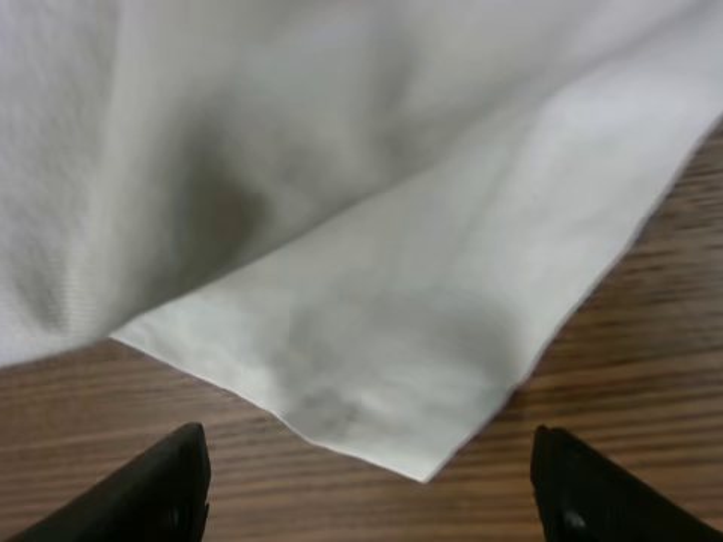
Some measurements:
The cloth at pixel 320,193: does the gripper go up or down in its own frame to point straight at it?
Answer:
Up
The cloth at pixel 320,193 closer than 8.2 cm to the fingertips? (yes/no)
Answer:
Yes
